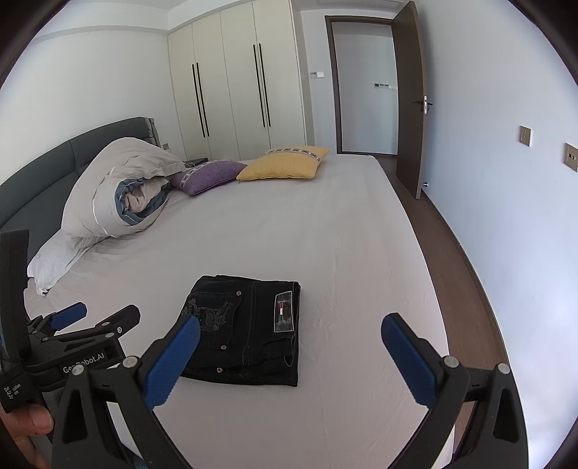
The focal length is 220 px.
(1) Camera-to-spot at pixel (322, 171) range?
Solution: about 1.30 m
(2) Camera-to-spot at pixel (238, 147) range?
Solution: about 3.23 m
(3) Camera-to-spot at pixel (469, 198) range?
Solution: about 1.61 m
